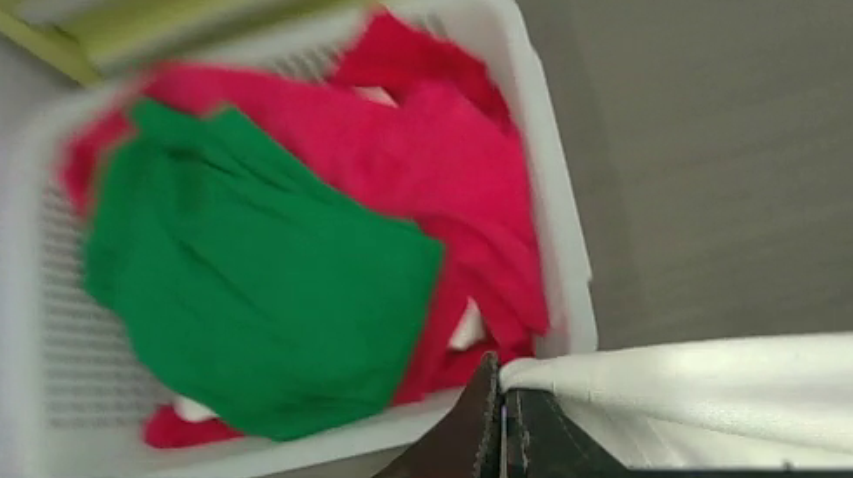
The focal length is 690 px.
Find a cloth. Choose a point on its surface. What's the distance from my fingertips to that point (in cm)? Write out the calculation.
Where the fingertips would meet: at (508, 369), depth ≈ 14.9 cm
Cloth: at (268, 298), depth ≈ 40.2 cm
Forward = object depth − fingertip depth = 40.2 − 14.9 = 25.3 cm
Right of the fingertips ≈ -14.7 cm
Down from the fingertips ≈ -1.1 cm
Straight-line distance = √(forward² + right² + down²) = √(25.3² + (-14.7)² + (-1.1)²) = 29.3 cm
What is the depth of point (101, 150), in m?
0.44
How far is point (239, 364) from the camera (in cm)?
42.3
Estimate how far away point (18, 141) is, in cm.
45.2
